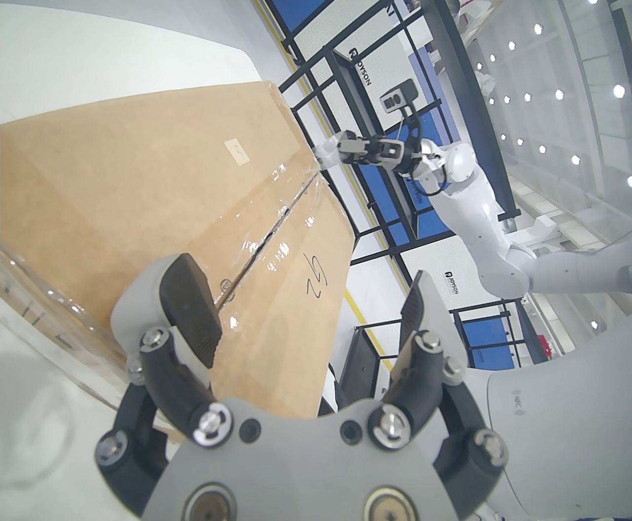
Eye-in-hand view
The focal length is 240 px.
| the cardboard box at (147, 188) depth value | 120 millimeters |
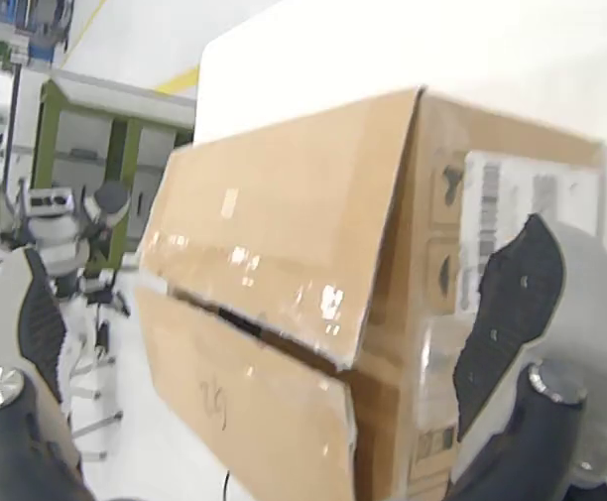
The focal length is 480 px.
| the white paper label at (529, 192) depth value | 239 millimeters |
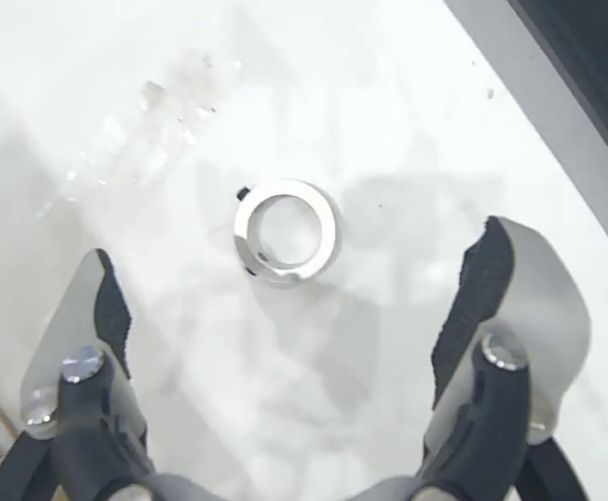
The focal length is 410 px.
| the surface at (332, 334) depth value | 213 millimeters |
